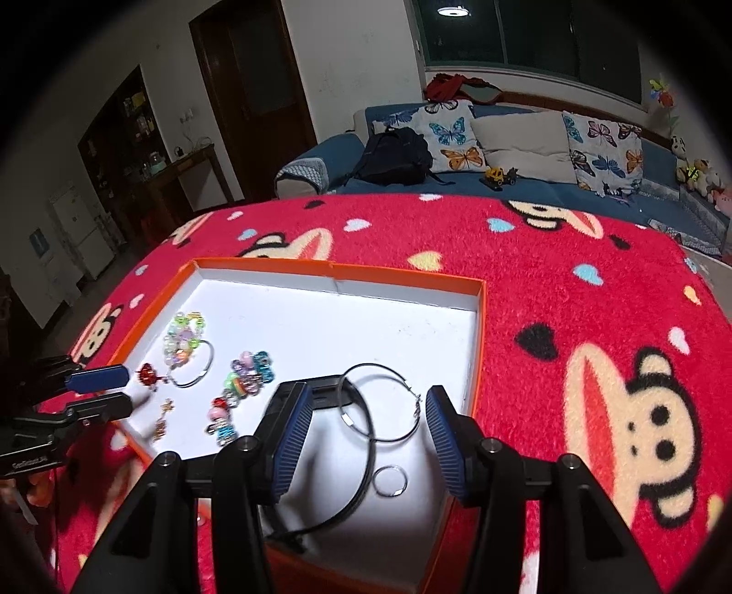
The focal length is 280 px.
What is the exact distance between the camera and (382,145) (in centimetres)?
124.8

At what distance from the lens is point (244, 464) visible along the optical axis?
2.66 inches

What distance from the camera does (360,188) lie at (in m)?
1.209

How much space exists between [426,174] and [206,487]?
139.0cm

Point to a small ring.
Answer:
[389,481]

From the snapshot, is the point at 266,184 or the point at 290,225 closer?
the point at 290,225

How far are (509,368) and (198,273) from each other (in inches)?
12.74

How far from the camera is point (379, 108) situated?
1392 mm

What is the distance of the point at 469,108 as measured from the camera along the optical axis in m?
1.183

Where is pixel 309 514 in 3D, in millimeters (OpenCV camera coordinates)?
(-31, 106, 121)

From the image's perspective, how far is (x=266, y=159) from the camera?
2025 mm

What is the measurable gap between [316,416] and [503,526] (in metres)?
0.133

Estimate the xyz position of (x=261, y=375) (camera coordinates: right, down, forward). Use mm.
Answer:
(-73, 41, 180)

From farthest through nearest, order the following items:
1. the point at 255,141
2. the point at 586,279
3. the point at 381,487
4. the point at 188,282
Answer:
1. the point at 255,141
2. the point at 188,282
3. the point at 586,279
4. the point at 381,487

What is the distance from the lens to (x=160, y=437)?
0.160m

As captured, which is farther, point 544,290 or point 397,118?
point 397,118

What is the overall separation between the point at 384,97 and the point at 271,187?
1.290 metres

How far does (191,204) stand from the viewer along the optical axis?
2427 millimetres

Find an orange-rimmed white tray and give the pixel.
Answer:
[477,347]

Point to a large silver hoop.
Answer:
(381, 402)
